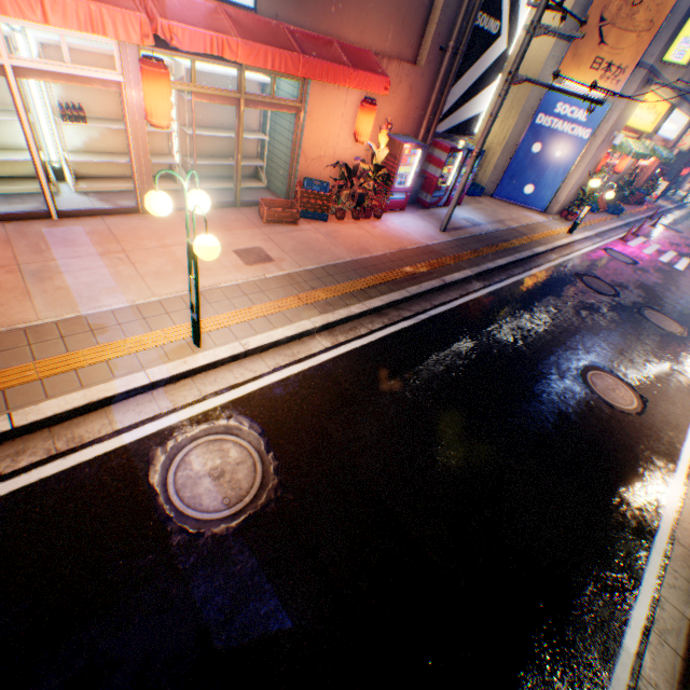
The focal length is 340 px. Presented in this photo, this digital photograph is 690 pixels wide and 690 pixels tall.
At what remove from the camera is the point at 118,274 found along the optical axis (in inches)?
235

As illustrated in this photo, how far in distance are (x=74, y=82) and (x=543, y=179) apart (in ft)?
55.1

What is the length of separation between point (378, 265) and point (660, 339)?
8.50m

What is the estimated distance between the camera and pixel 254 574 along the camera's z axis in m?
3.47

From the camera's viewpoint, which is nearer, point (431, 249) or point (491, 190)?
point (431, 249)

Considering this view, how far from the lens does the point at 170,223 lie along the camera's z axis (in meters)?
7.61

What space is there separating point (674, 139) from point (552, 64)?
17201mm

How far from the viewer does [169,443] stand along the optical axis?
423cm

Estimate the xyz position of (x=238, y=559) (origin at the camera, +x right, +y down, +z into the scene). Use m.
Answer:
(-1.09, 2.19, 3.53)

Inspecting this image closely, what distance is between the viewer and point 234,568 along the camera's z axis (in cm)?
346

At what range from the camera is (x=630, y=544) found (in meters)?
4.75

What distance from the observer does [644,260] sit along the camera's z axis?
15.6 metres

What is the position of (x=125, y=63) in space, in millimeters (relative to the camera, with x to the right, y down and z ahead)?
(-3754, -4823, 5902)

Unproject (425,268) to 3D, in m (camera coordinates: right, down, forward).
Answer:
(2.10, -1.99, 9.02)

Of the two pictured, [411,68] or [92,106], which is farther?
[411,68]

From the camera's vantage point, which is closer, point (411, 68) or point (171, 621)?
point (171, 621)

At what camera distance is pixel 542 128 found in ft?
46.6

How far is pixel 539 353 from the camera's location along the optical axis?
7.78m

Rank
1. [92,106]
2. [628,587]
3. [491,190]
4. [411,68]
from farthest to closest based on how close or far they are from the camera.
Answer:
[491,190] → [411,68] → [92,106] → [628,587]

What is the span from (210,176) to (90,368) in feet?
24.0

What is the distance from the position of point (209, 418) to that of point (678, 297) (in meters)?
16.9

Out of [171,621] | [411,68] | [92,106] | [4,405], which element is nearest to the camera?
[171,621]

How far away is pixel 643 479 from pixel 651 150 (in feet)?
77.5
